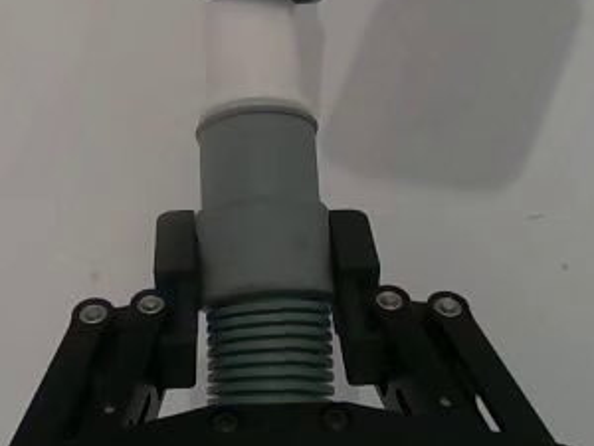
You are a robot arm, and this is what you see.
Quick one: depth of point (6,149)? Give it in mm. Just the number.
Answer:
221
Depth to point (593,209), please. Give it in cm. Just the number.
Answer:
16.0
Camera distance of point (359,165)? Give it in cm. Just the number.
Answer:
17.9
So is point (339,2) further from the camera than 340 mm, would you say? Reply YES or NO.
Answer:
NO
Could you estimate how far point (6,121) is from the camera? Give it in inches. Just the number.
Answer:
8.8
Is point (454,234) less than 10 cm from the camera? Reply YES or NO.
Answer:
NO
